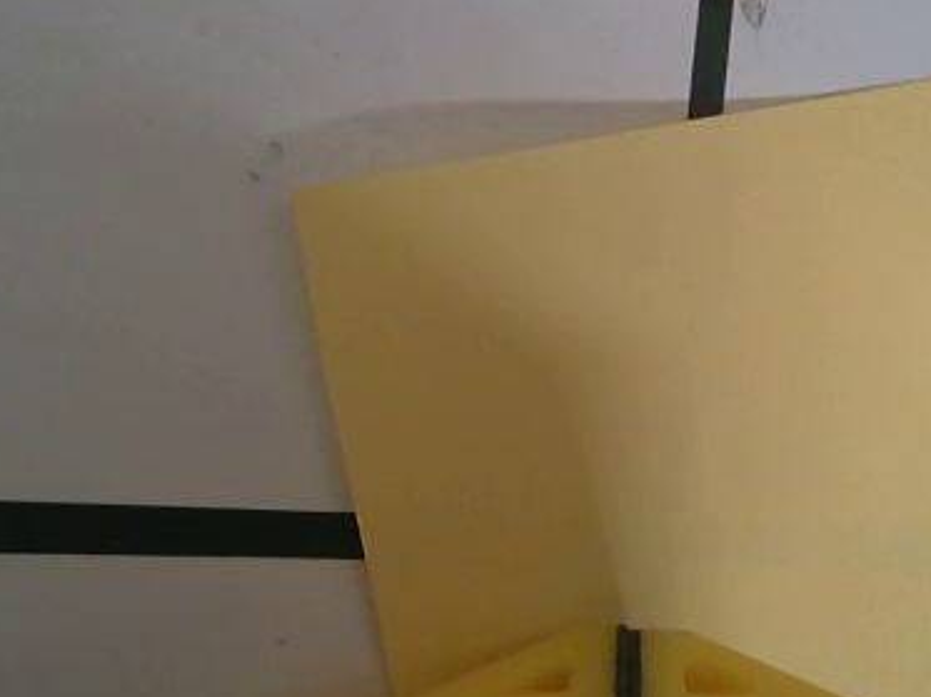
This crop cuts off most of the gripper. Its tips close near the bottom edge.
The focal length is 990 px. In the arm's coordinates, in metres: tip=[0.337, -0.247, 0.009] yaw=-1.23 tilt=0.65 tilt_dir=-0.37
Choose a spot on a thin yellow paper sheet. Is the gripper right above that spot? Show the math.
Thin yellow paper sheet: at (777, 380)
Spot straight below the gripper: (617, 670)
Gap right in the picture ≈ 0.019 m
Gap up in the picture ≈ 0.028 m
Picture right, in the arm's axes = (cos(yaw), sin(yaw)) = (cos(-1.23), sin(-1.23)) = (0.334, -0.942)
Picture up, in the arm's axes = (-sin(yaw), cos(yaw)) = (0.942, 0.334)
Move = gap right · picture right + gap up · picture up = 0.019 · (0.334, -0.942) + 0.028 · (0.942, 0.334) = (0.033, -0.009) m
Goal = tip + move = (0.337, -0.247) + (0.033, -0.009) = (0.370, -0.256) m
Length of the move = √(0.033² + (-0.009)²) = 0.034 m
Lined up (within 0.02 m)? 0.034 ≥ 0.02, so no
